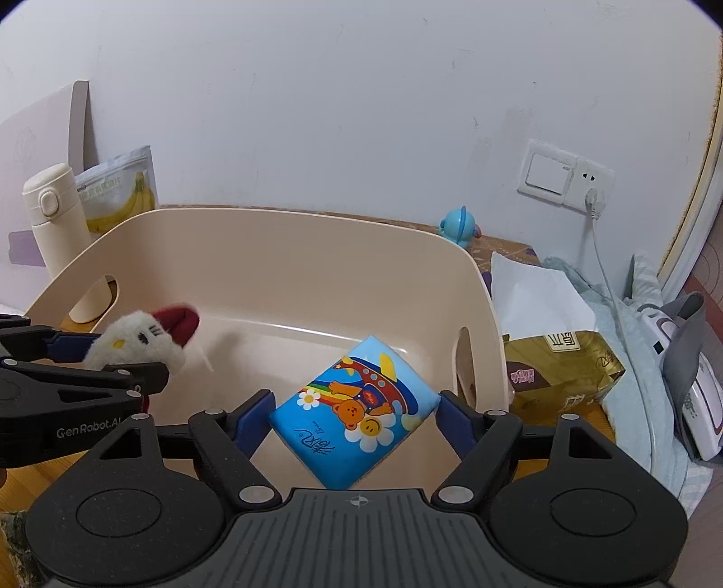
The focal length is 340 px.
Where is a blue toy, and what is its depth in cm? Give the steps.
Location: (459, 226)
Endpoints: (446, 214), (472, 240)
Span in the image = √((472 - 446)² + (240 - 214)²) = 37 px
Real span ≈ 4.9 cm
Depth = focal length · real span / span in the image = 340 · 4.9 / 37 = 45.0 cm
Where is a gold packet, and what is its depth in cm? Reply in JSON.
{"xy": [561, 371], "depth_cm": 22.0}
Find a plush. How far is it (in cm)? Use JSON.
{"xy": [136, 339], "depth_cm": 16.5}
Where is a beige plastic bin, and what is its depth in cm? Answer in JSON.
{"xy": [280, 244], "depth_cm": 26.9}
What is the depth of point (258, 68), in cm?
38.2
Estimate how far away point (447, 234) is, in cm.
44.2
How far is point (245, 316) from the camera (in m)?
0.317
